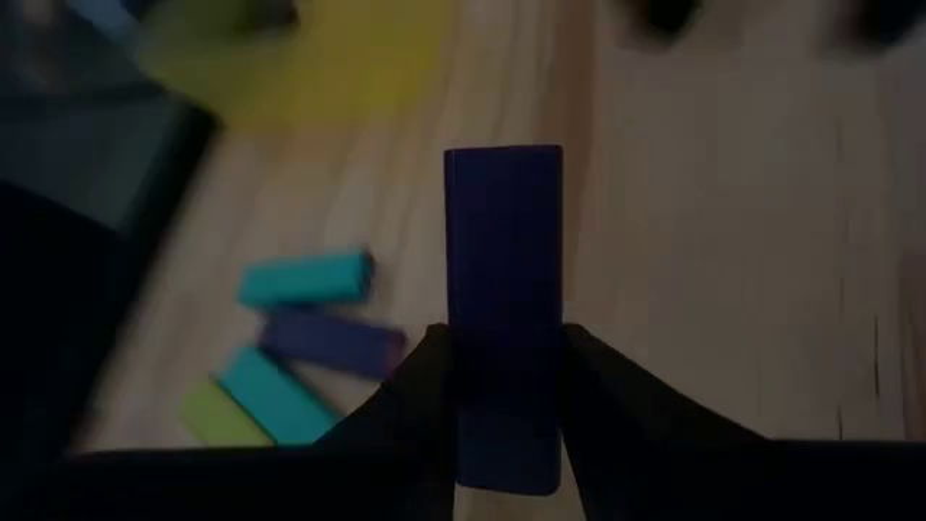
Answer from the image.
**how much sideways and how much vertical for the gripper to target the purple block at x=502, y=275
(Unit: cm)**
Approximately 0.3 centimeters to the left and 2.0 centimeters up.

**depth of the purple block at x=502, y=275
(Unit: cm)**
The camera is 9.6 centimeters from the purple block at x=502, y=275.

